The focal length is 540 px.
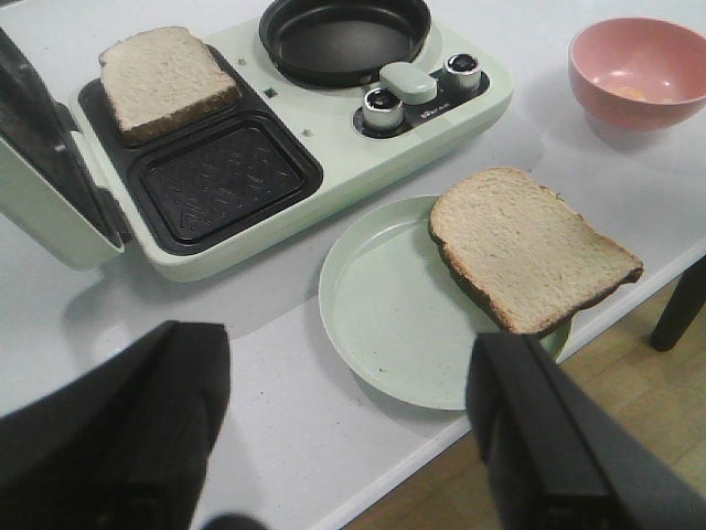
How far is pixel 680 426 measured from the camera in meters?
1.10

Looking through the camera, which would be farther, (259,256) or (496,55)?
(496,55)

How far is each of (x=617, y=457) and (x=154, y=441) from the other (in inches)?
2.58

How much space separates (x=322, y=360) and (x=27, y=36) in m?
0.59

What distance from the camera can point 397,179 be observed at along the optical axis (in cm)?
47.0

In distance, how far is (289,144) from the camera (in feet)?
1.49

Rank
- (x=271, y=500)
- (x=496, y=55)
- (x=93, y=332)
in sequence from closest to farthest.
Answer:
(x=271, y=500)
(x=93, y=332)
(x=496, y=55)

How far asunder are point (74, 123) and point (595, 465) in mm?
504

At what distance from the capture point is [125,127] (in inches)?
18.13

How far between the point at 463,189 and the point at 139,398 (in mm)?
377

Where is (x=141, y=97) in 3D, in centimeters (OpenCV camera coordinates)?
(-18.9, -12.7, 48.5)

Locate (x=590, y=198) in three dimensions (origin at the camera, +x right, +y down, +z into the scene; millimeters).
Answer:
(207, -37, 477)

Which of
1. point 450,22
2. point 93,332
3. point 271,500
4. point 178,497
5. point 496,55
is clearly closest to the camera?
point 178,497

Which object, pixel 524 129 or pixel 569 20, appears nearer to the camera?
pixel 524 129

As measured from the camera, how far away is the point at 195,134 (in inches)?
18.49

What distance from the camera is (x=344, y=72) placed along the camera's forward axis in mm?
477

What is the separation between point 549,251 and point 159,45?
40.8 centimetres

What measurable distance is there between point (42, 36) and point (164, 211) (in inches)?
16.89

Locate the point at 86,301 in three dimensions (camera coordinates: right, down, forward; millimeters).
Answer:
(-216, 50, 441)

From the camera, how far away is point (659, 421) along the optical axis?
1.10 metres

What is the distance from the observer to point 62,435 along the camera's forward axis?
72mm

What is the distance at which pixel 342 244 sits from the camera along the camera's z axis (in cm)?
43.4

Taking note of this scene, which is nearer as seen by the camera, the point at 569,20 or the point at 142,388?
the point at 142,388
